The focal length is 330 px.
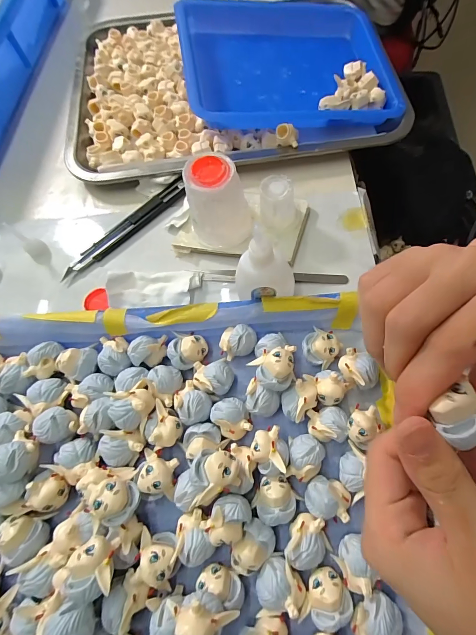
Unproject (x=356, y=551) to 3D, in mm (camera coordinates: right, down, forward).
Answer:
(71, 136, 186)

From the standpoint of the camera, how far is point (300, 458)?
208 mm

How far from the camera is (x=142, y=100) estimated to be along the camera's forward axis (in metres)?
0.373

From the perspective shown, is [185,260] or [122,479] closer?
[122,479]

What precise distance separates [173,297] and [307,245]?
0.414ft

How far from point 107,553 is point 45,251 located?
0.842ft

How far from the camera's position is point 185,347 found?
25.1cm

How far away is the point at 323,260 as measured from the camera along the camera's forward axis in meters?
0.289

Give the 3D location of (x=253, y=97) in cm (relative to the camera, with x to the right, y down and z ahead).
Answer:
(2.1, -23.0, 34.4)

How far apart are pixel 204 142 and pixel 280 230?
127 millimetres

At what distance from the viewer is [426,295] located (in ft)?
0.410

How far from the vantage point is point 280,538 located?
21.6cm

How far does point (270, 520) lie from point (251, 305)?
0.140 metres

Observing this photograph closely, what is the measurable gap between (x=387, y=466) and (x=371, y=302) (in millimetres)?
71

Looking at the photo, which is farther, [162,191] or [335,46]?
[335,46]

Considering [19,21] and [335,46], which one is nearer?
[335,46]

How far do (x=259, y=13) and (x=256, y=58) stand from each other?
0.052m

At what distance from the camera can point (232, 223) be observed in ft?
0.967

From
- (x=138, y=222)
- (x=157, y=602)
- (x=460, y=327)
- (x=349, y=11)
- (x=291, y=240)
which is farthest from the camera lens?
(x=349, y=11)

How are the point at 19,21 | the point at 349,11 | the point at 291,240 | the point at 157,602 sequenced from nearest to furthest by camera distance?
the point at 157,602, the point at 291,240, the point at 349,11, the point at 19,21

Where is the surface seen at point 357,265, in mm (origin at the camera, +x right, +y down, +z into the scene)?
(110, -47, 282)

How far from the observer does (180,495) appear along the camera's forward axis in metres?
0.213

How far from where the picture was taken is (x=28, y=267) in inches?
13.03
